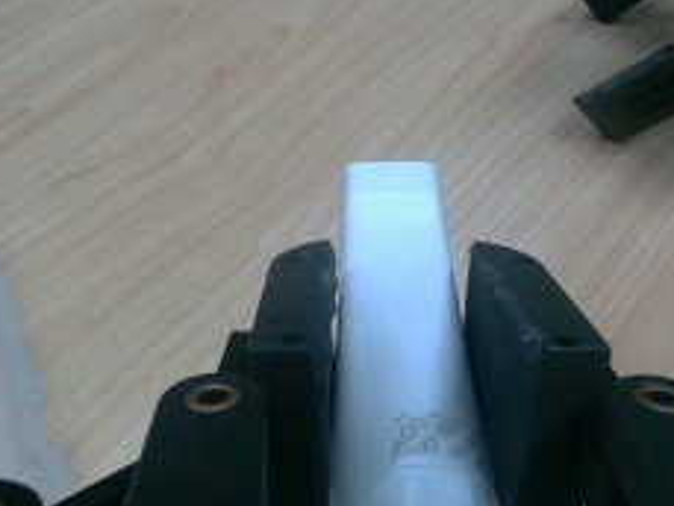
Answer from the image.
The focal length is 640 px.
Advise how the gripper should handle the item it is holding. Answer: Hold it with gentle, even pressure on both sides so it isn't squashed and doesn't slip.
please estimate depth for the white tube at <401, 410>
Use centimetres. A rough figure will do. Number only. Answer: 9
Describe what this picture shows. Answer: A black two-jawed gripper holds a white, tube-like item with dark printing above a light wood-grain surface, with dark objects at the upper right and something pale at the left edge.
